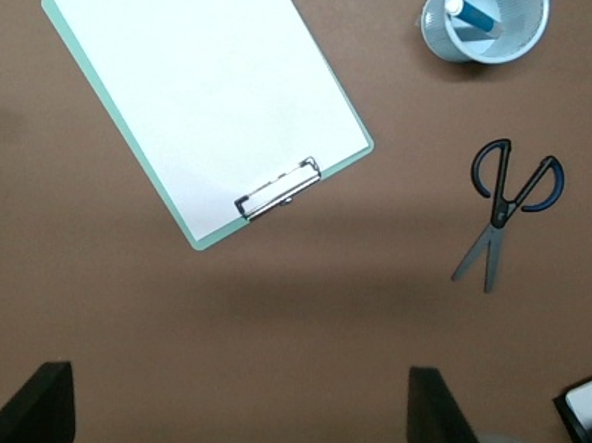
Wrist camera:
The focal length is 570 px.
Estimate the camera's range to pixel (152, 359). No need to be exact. 64 cm
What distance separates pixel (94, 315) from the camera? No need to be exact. 63 cm
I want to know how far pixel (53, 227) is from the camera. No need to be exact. 61 cm
